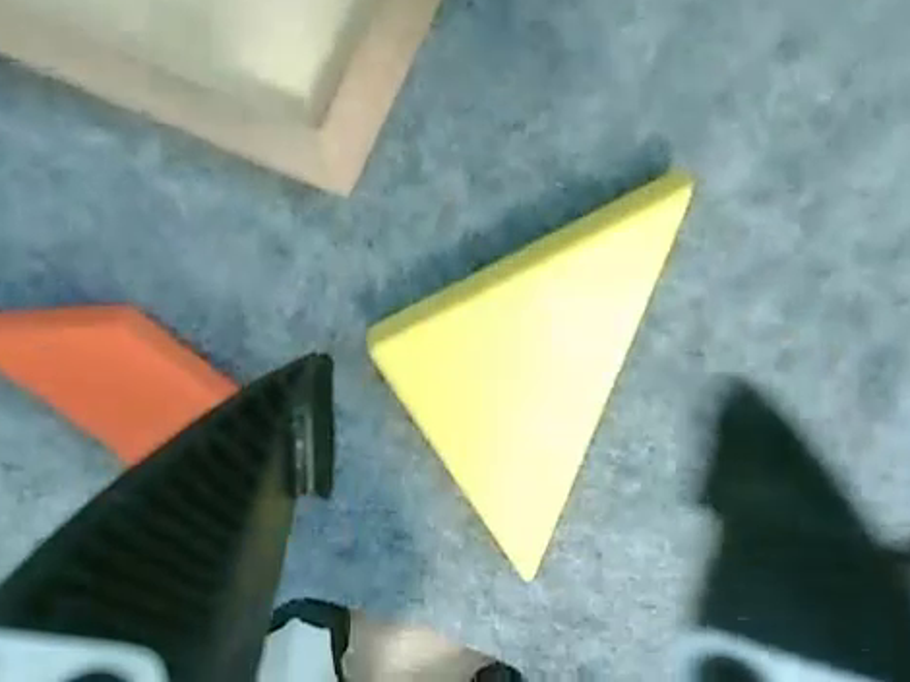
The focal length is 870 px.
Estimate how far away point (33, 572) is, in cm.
8.1
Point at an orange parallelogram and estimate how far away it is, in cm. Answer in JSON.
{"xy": [95, 369], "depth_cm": 17.1}
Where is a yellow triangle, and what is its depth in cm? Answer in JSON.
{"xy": [543, 345], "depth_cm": 16.7}
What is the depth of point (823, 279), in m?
0.172
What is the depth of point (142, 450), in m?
0.178
